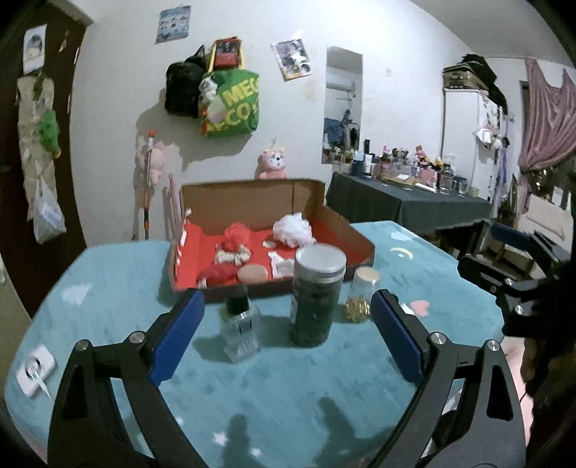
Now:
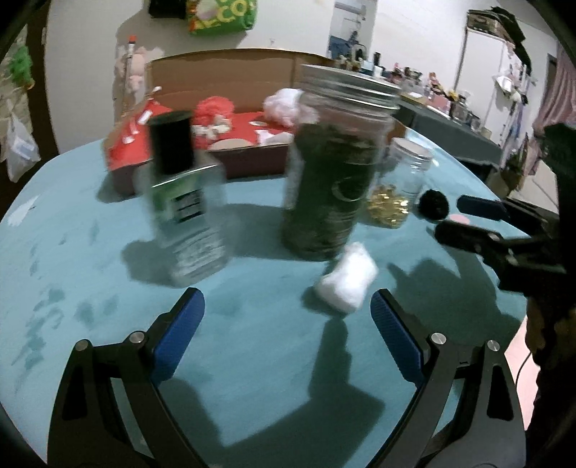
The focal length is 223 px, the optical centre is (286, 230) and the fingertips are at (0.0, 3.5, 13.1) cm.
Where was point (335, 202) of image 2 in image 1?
[316, 320]
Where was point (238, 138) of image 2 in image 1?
[257, 264]
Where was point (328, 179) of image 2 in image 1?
[311, 311]
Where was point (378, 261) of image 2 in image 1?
[349, 346]
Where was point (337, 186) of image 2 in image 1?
[316, 314]
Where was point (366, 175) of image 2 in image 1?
[330, 307]
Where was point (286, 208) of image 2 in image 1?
[291, 322]
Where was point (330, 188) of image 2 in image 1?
[313, 314]
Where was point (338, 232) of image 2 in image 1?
[321, 333]
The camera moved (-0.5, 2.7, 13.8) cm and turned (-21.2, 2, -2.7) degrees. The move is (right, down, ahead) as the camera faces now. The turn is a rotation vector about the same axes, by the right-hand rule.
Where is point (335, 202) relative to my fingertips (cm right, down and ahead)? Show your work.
Same point in image 1: (316, 320)
Lens distortion: too large to triangulate
Depth ≈ 12.6 cm
Right of the camera = (x − centre x) × depth / focal length = (335 − 286) × 12.6 / 223 = 2.8 cm
Down from the camera = (y − centre y) × depth / focal length = (202 − 230) × 12.6 / 223 = -1.6 cm
From the fingertips = (right, down, depth) − fingertips = (2.8, -1.6, 12.6) − (0.0, 3.5, 13.1) = (2.8, -5.1, -0.5) cm
If I closed now, would that point be between the fingertips? no
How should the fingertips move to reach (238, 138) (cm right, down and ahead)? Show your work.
Same point in image 1: (257, 264)
Lens distortion: too large to triangulate
Depth ≈ 29.6 cm
Right of the camera ≈ -6.8 cm
Down from the camera ≈ -13.2 cm
From the fingertips = (right, down, depth) − fingertips = (-6.8, -13.2, 29.6) − (0.0, 3.5, 13.1) = (-6.8, -16.7, 16.5) cm
If I closed now, would that point be between the fingertips? no
